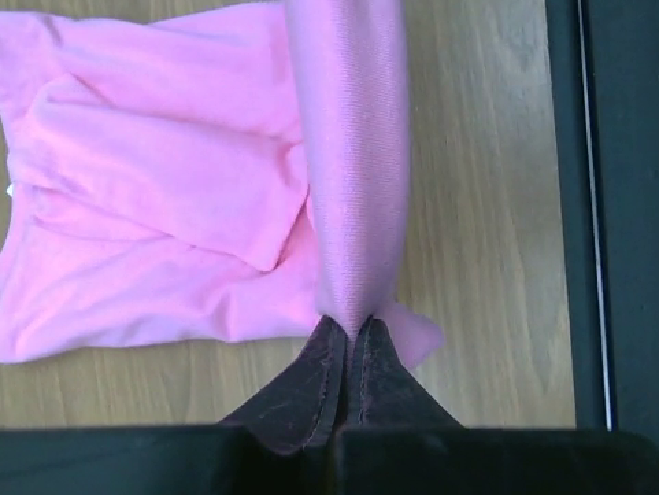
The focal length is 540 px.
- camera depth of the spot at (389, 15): 12.4 centimetres
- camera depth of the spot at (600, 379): 29.6 centimetres
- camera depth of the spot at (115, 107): 35.0 centimetres
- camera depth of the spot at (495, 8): 30.5 centimetres
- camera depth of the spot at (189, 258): 34.4 centimetres
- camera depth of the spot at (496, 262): 30.7 centimetres
